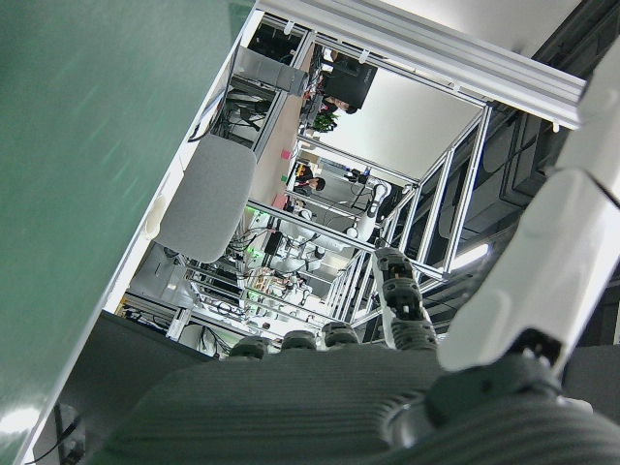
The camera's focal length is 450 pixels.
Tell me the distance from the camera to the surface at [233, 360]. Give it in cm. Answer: 12.2 cm
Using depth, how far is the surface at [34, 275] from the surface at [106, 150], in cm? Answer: 5.3 cm
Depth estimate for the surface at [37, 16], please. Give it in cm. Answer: 10.9 cm
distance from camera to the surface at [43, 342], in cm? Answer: 18.5 cm
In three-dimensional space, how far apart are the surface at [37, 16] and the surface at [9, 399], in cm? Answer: 14.4 cm
